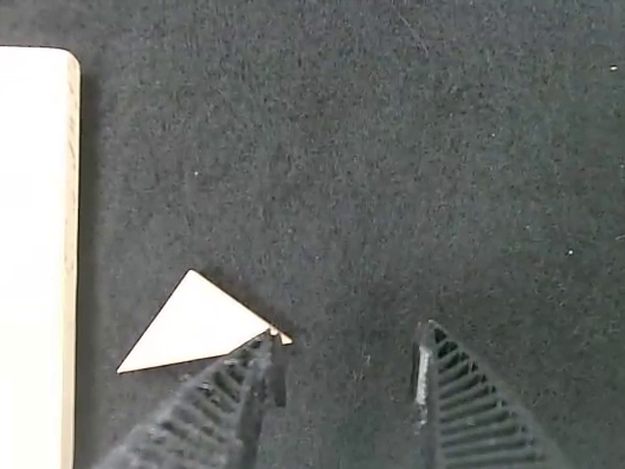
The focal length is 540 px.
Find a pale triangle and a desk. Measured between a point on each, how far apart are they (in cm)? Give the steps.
Pale triangle: at (193, 326), depth ≈ 15.3 cm
Desk: at (488, 142), depth ≈ 17.2 cm
Difference across the image ≈ 10.6 cm
Depth difference = 17.2 - 15.3 = 1.9 cm
Total distance = √(difference across the image² + depth difference²) = √(10.6² + 1.9²) = 10.8 cm
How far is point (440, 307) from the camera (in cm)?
16.7
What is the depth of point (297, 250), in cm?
16.5
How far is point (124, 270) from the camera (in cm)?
16.2
